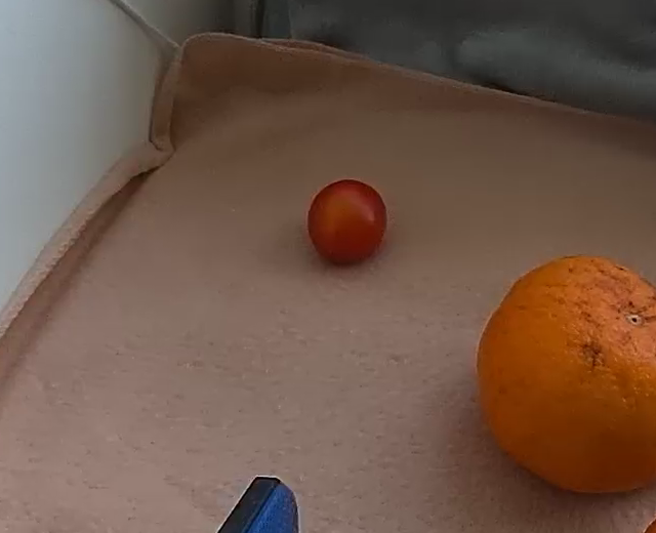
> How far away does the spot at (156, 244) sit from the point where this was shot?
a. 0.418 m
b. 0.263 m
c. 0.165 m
b. 0.263 m
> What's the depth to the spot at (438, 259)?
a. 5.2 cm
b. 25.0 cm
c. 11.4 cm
b. 25.0 cm
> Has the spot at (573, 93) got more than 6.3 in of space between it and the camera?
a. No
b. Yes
b. Yes
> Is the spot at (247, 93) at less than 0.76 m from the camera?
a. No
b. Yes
b. Yes
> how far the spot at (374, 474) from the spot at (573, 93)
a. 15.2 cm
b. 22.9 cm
b. 22.9 cm
